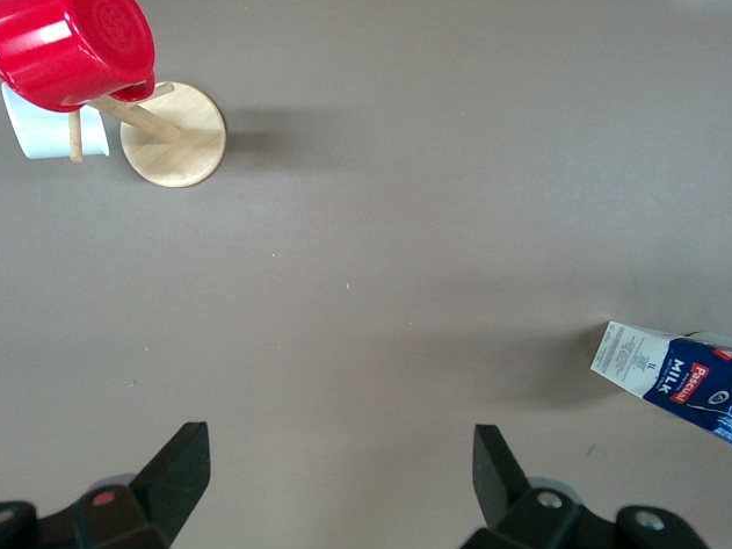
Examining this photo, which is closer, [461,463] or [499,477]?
[499,477]

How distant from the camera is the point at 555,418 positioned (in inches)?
23.79

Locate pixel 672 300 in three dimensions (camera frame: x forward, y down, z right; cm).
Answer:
(59.1, 3.4, 40.8)

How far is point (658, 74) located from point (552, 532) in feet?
2.129

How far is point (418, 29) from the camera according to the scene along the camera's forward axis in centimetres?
55.0

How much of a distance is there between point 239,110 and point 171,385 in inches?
14.35

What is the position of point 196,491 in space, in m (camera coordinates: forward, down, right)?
(0.139, 0.068, -0.053)

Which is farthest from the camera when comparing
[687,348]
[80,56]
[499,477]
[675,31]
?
[675,31]

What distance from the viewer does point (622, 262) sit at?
584 mm

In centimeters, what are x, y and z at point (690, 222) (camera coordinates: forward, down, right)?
(58.1, -6.8, 42.5)

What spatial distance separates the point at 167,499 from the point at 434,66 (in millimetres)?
556

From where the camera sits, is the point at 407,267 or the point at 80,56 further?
the point at 407,267

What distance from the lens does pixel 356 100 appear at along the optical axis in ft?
1.828

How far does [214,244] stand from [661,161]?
58.3 centimetres

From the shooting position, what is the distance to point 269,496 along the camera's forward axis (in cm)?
60.8

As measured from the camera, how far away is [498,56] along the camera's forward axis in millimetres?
555

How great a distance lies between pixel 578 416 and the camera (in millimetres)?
605

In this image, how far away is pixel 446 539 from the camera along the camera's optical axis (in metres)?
0.619

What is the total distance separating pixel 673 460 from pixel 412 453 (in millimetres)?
366

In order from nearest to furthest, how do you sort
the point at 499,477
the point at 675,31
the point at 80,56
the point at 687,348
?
the point at 499,477 < the point at 80,56 < the point at 687,348 < the point at 675,31

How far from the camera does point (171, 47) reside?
0.547 meters

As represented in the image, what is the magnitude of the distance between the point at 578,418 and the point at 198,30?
69.8 cm

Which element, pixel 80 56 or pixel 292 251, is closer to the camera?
pixel 80 56
